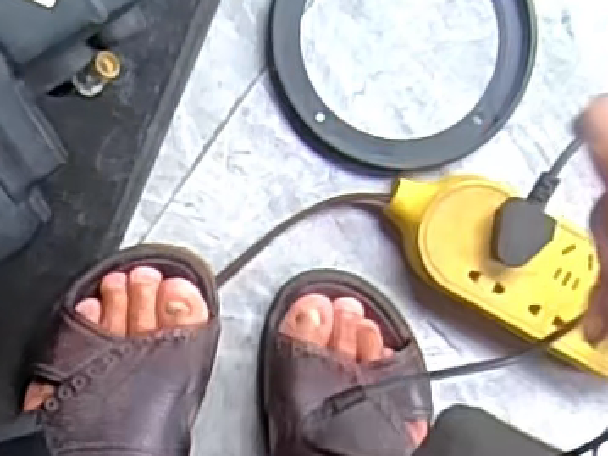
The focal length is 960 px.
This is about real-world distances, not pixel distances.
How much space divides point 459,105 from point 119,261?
222 millimetres

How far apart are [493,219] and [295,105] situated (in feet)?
0.44

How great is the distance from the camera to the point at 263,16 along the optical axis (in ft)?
1.86

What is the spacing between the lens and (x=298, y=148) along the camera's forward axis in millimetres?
574

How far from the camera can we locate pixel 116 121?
557 mm

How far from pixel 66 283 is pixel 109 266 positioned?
0.03 m

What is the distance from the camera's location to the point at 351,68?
57.5 cm

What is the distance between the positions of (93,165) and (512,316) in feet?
0.85

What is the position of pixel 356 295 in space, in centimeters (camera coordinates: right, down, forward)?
(3.1, 4.1, 57.5)

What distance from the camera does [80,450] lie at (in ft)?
1.68

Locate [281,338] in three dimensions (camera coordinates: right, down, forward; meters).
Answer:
(-0.013, 0.063, 0.550)

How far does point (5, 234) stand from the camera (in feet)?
1.38

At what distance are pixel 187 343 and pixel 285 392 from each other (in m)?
0.06

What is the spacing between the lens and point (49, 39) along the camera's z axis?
40.6 centimetres

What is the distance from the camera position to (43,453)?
1.401 ft

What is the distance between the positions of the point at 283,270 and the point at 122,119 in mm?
131

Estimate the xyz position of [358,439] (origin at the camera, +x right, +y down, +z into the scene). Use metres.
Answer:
(0.030, 0.119, 0.539)

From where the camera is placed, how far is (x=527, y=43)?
577 mm
